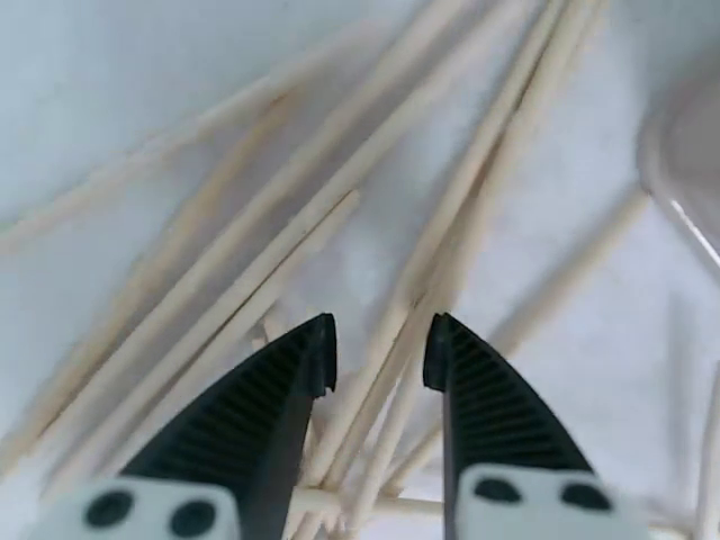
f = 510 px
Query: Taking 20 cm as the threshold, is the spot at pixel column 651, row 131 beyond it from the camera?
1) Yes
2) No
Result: 2
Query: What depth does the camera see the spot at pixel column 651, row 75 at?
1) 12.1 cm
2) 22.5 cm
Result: 1
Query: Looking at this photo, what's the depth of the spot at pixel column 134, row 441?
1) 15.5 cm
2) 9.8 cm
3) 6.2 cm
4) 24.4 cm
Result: 1
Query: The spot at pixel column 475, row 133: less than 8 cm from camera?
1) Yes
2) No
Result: 2
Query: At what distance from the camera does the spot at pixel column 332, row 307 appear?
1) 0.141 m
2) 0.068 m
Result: 1
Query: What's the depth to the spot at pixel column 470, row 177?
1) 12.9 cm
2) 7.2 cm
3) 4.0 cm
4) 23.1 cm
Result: 1
